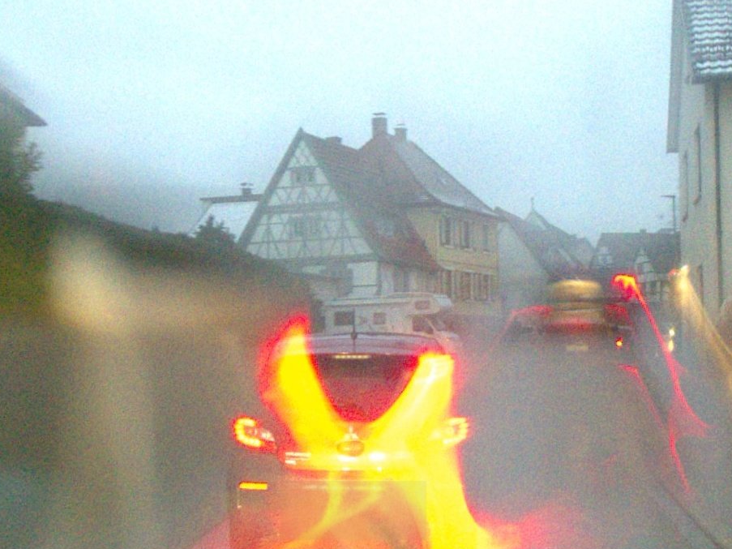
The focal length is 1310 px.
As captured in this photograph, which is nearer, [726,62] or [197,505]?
[197,505]

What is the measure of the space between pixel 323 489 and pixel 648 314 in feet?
156

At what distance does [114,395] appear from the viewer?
22662 millimetres

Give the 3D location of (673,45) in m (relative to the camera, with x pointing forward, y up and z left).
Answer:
(31.25, 5.15, -7.26)

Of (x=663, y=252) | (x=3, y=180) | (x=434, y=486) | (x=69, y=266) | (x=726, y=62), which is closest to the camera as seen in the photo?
(x=434, y=486)

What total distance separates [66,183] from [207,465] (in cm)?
1308

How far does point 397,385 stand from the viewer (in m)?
7.83

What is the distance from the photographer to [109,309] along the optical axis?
2210cm

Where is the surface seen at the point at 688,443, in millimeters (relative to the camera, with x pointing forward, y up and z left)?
(16380, -2018, -4042)

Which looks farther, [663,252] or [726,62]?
[663,252]

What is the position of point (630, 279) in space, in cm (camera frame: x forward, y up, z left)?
(5394, -19, -1085)

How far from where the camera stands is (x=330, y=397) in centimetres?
778

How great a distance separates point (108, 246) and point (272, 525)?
14656 mm

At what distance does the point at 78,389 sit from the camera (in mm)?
20248

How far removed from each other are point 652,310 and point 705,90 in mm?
36128

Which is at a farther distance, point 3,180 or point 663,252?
point 663,252

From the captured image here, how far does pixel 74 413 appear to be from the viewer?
66.2 ft

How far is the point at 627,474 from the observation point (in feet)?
45.6

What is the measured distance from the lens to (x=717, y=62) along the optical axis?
2572 centimetres

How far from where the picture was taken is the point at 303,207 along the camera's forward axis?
215ft

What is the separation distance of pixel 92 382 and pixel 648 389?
43.1ft

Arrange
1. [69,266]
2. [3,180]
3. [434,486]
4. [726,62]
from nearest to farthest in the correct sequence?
1. [434,486]
2. [3,180]
3. [69,266]
4. [726,62]

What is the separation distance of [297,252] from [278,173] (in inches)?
154
